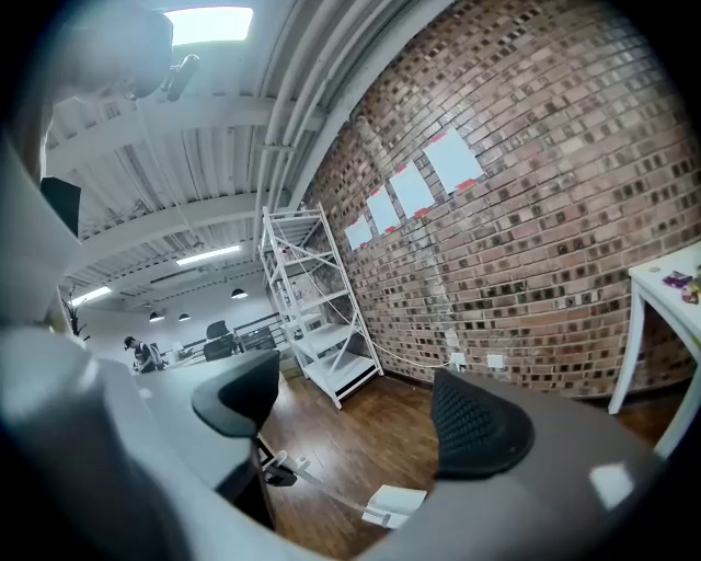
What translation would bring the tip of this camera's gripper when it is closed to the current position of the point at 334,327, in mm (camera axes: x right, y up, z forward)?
(-200, -616, 1945)

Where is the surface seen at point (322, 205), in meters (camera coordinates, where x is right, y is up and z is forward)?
(-0.310, 0.759, 1.728)

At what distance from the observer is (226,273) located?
4441 millimetres

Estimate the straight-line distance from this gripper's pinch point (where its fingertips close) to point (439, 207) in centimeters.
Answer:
94.8

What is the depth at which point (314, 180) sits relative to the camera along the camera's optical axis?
5.635 ft

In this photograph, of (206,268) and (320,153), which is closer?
(320,153)

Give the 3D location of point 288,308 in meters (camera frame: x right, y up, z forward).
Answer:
(-0.691, -0.376, 1.759)

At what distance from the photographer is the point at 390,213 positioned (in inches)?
42.40

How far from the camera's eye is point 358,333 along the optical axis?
71.79 inches

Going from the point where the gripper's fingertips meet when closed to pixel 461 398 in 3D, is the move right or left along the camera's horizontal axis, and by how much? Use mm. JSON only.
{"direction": "right", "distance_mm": 55}

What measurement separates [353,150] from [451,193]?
878 mm

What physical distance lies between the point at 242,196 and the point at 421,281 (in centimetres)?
278.5

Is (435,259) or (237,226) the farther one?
(237,226)

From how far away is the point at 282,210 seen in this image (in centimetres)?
254.3

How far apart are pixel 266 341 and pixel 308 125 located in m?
5.323

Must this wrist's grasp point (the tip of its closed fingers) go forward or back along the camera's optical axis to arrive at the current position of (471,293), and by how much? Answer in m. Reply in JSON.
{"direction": "forward", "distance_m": 0.677}

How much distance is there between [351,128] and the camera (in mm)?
1092

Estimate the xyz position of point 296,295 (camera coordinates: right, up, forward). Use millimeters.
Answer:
(-490, -186, 1442)

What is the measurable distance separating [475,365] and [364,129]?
179.8cm

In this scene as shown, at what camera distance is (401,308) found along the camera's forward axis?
122.6cm

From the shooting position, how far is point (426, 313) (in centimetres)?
105.6

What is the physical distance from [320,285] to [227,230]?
2506 millimetres

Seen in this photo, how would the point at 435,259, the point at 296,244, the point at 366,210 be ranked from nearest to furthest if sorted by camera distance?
the point at 435,259
the point at 366,210
the point at 296,244

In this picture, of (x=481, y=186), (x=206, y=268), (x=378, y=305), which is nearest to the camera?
(x=481, y=186)

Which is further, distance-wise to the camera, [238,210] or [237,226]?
[237,226]

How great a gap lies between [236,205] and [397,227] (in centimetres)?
245.6

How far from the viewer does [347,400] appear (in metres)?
1.400
